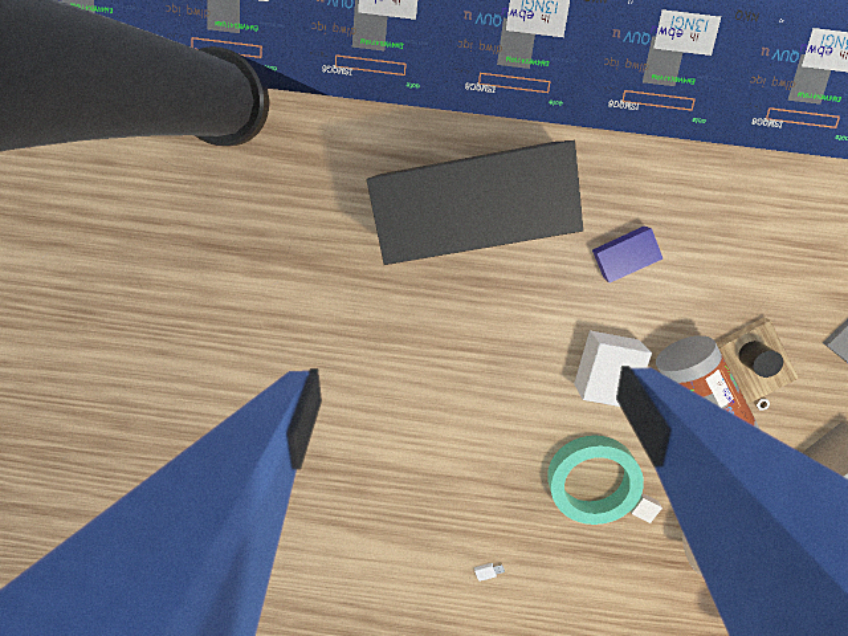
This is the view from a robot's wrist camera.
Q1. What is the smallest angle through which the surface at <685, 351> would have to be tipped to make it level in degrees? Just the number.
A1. 90

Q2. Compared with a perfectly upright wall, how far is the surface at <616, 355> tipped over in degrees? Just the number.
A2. 90

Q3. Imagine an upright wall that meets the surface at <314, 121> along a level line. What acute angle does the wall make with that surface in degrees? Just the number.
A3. 90

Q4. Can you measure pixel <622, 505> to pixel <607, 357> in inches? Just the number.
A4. 8

